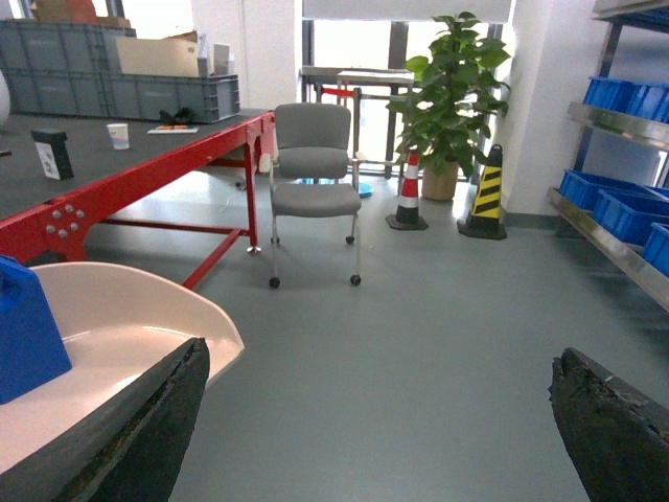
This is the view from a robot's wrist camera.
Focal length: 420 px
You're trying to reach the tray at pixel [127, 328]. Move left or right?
Left
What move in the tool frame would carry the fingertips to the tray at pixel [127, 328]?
18.6 cm left, 14.3 cm down, 18.1 cm forward
